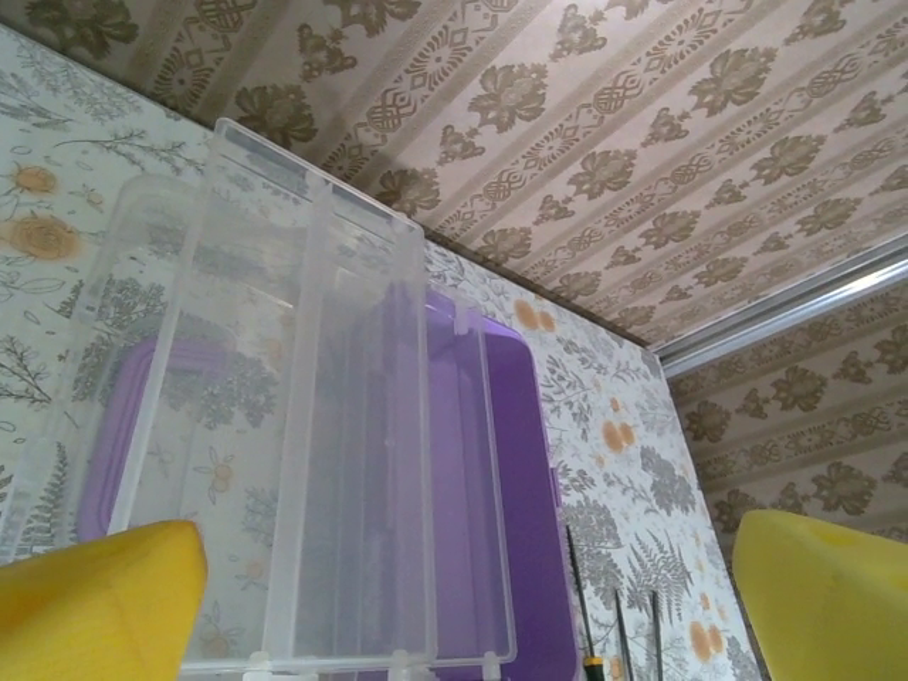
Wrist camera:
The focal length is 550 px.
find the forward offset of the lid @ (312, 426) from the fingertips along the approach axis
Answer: approx. 12.7 centimetres
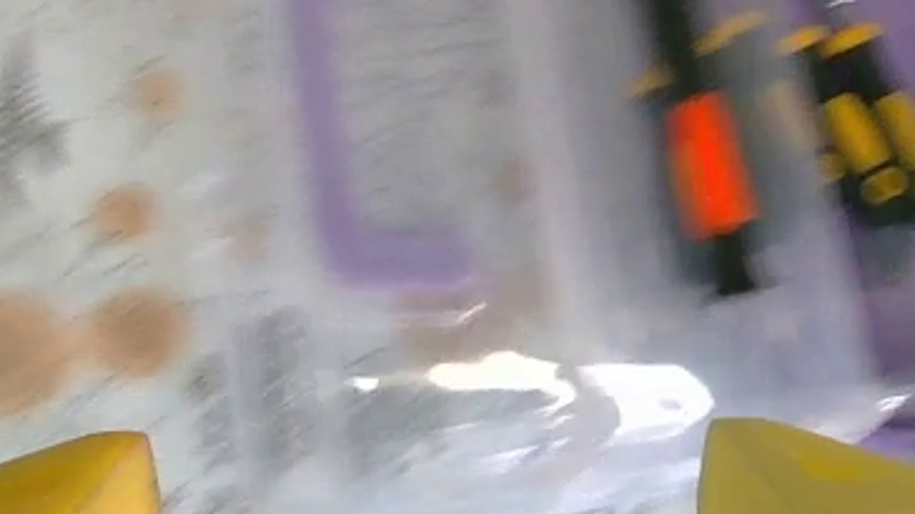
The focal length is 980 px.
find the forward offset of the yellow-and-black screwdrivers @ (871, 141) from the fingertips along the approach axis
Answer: approx. 17.6 centimetres
